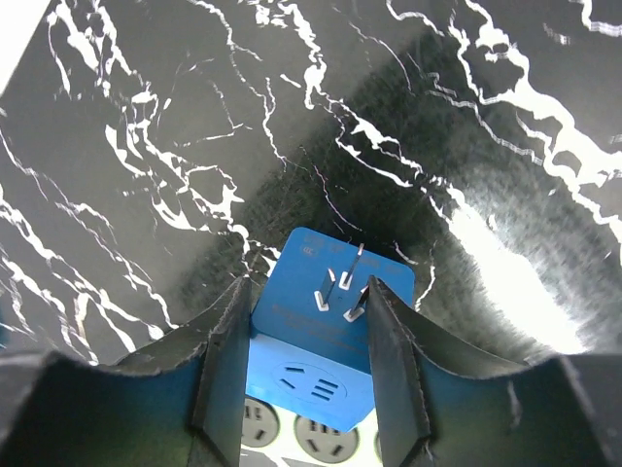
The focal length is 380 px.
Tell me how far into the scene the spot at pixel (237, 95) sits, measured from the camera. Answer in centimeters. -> Around 20.2 cm.
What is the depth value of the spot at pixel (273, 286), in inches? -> Estimated at 5.8 in.
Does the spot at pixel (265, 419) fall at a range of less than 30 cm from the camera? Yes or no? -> Yes
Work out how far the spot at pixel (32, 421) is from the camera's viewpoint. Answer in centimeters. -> Around 3.4 cm.
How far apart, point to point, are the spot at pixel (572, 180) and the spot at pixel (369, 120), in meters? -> Around 0.097 m, point to point.
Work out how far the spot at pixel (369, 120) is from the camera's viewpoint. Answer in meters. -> I'd say 0.187 m.
